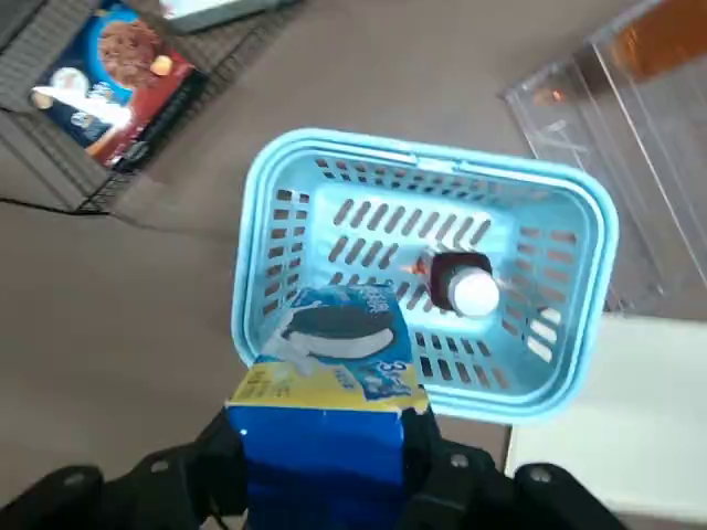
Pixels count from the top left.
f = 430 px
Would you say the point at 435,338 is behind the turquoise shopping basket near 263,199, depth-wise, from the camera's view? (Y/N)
Y
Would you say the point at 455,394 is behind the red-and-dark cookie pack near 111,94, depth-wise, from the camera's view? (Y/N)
N
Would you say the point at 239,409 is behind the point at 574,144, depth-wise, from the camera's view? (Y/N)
N
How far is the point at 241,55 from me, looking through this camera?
About 524mm from the camera.
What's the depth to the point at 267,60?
Depth: 525mm.
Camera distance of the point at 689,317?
541mm or so.
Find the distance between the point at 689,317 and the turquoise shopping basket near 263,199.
Around 548mm, point to point.
